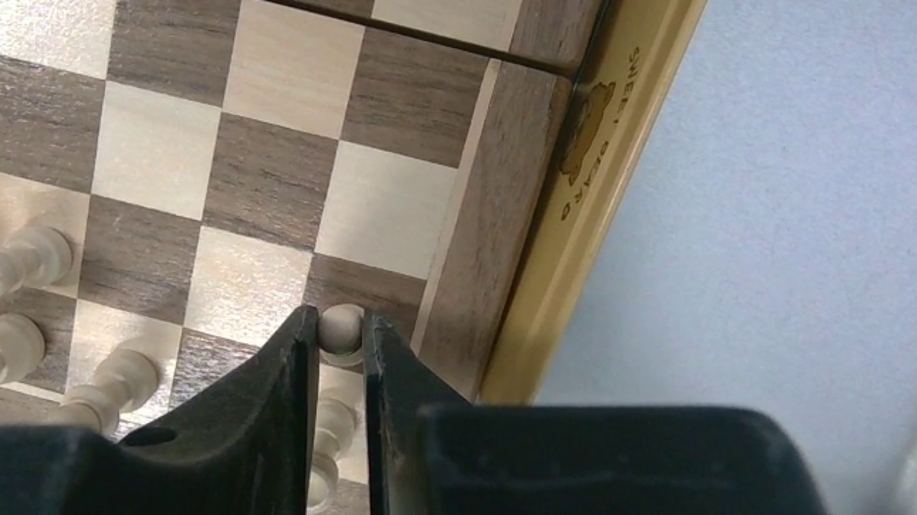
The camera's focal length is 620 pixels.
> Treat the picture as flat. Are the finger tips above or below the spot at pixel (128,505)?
Above.
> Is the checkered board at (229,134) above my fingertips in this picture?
Yes.
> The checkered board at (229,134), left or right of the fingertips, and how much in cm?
Left: 3.0 centimetres.
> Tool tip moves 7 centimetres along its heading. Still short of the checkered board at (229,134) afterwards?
No.
